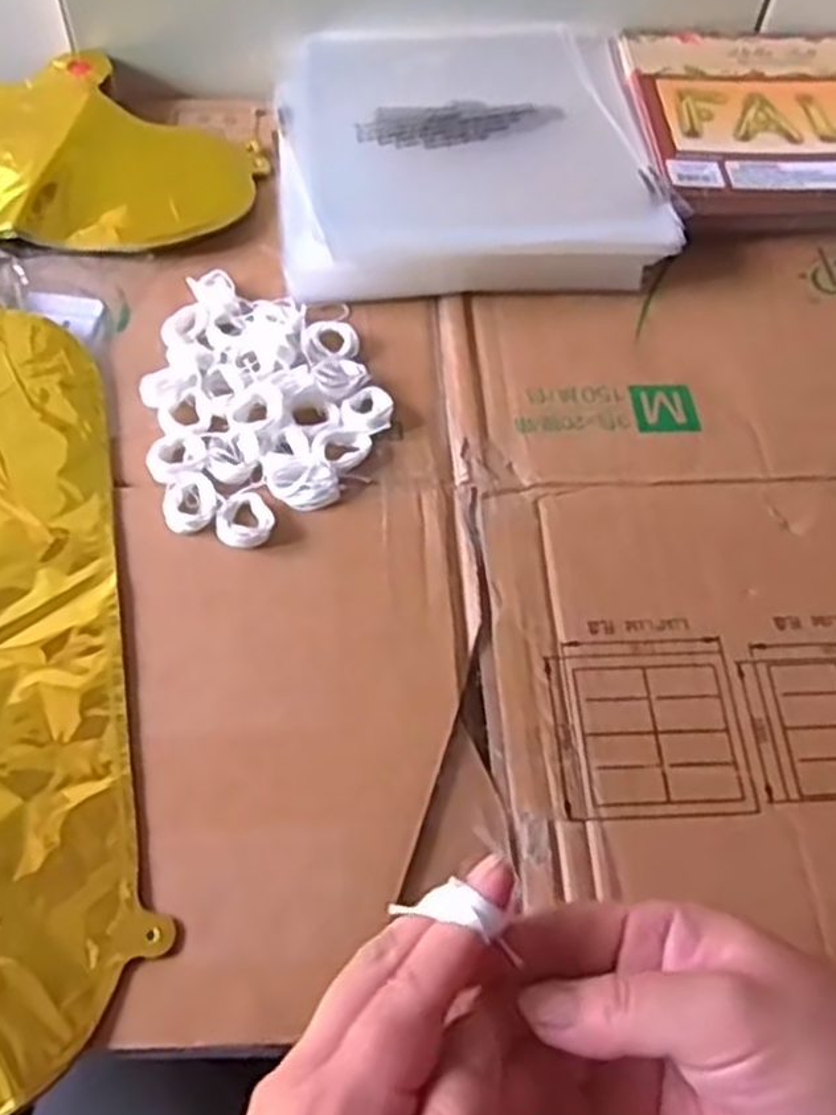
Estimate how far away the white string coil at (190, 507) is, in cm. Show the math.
Endpoints: (190, 471), (190, 534)
Real span ≈ 3.1 cm
Span in the image = 534 - 471 = 63 px
Focal length ≈ 980 px
Distance from the camera = focal length · real span / span in the image = 980 · 3.1 / 63 = 48.2 cm
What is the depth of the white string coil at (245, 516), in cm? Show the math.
Endpoints: (214, 520), (275, 520)
Real span ≈ 2.9 cm
Span in the image = 275 - 214 = 61 px
Distance from the camera = focal length · real span / span in the image = 980 · 2.9 / 61 = 46.6 cm
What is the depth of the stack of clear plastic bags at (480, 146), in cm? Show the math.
Endpoints: (280, 238), (683, 223)
Real span ≈ 24.5 cm
Span in the image = √((683 - 280)² + (238 - 223)²) = 403 px
Distance from the camera = focal length · real span / span in the image = 980 · 24.5 / 403 = 59.6 cm
